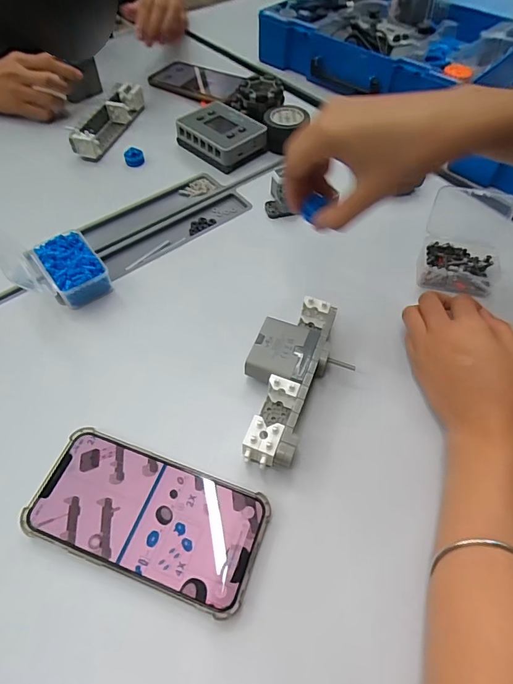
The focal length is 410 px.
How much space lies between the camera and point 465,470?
0.296 metres

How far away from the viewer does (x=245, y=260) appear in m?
0.460

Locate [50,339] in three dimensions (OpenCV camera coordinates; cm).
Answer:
(-19.3, -0.3, 38.7)

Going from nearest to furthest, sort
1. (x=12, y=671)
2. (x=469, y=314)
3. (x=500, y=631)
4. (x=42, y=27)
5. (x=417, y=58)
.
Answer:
1. (x=500, y=631)
2. (x=12, y=671)
3. (x=469, y=314)
4. (x=417, y=58)
5. (x=42, y=27)

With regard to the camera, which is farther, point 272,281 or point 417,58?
point 417,58

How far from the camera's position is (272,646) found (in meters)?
0.264

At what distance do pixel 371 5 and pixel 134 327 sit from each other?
67.3 cm

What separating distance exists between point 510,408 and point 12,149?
64.0 centimetres

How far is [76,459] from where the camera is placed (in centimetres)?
31.5

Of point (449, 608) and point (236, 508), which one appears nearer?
point (449, 608)

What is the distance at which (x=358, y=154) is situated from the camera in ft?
0.937

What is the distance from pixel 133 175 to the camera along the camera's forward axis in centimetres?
54.1

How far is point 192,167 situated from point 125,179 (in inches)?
3.57

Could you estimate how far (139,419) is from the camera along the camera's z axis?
373mm

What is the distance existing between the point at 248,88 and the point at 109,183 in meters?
0.225

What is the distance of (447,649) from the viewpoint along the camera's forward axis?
0.238m

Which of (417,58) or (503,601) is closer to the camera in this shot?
(503,601)

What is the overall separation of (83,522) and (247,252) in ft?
1.001

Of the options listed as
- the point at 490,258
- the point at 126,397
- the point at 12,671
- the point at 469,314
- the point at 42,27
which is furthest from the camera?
the point at 42,27

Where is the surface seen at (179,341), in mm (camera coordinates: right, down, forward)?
(-77, 0, 414)

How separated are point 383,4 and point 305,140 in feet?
1.923

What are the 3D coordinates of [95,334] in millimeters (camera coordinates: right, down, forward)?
(-155, -7, 398)

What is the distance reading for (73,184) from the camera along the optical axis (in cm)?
55.5
